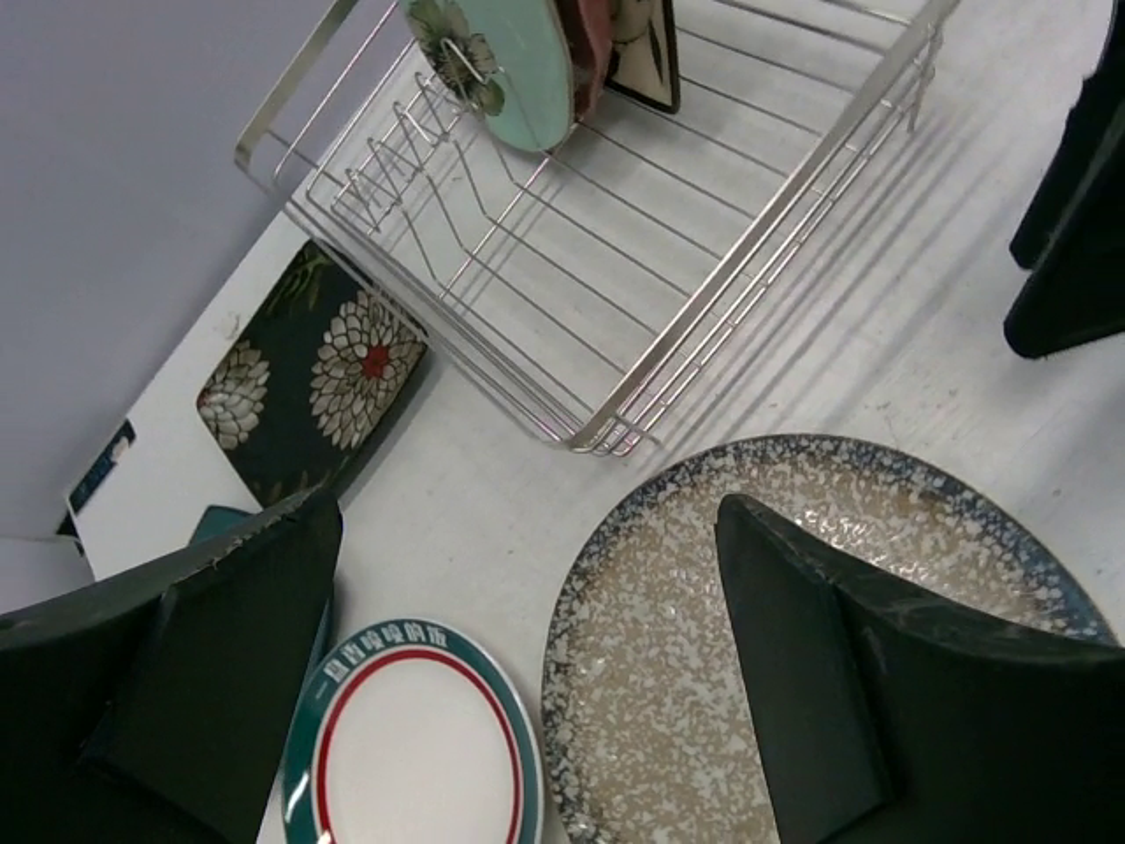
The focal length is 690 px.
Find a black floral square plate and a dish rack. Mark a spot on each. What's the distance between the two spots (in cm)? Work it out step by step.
Black floral square plate: pixel (294, 405), depth ≈ 57.3 cm
Dish rack: pixel (584, 273), depth ≈ 48.3 cm
Difference in the image plane ≈ 25.3 cm
Depth difference = 57.3 − 48.3 = 9.0 cm
Distance = √(difference in the image plane² + depth difference²) = √(25.3² + 9.0²) = 26.9 cm
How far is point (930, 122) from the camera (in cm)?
39.6
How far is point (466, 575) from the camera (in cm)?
46.4
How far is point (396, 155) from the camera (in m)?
0.607
